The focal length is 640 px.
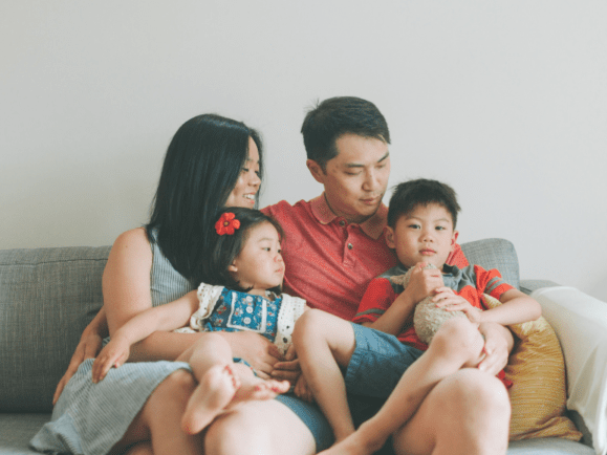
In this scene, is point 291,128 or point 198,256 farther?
point 291,128

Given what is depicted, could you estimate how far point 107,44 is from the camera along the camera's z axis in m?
1.90

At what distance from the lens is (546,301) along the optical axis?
1.49 metres

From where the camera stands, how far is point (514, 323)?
134 cm

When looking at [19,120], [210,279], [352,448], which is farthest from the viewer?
[19,120]

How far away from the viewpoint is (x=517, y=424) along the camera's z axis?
1.24 metres

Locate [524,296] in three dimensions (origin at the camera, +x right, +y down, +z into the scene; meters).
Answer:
(0.48, 0.15, 1.41)

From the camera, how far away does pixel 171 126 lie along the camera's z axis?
75.5 inches

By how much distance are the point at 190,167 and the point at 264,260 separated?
289mm

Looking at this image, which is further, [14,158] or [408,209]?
[14,158]

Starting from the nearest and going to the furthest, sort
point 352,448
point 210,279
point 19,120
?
point 352,448 < point 210,279 < point 19,120

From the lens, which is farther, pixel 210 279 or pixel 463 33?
pixel 463 33

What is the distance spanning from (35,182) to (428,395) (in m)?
1.36

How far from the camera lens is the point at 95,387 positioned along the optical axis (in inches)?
47.3

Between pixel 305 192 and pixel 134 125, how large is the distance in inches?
21.7

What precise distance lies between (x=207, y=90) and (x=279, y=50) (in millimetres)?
248

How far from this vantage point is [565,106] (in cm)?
194

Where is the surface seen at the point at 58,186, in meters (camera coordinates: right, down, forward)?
(-0.74, -0.12, 1.92)

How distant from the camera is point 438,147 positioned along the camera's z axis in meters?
1.94

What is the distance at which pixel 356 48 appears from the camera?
1924 mm

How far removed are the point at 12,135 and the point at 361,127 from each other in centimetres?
108

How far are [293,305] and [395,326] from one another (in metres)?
0.24

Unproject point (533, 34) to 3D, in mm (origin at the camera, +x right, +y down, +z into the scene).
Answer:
(689, -581, 1931)
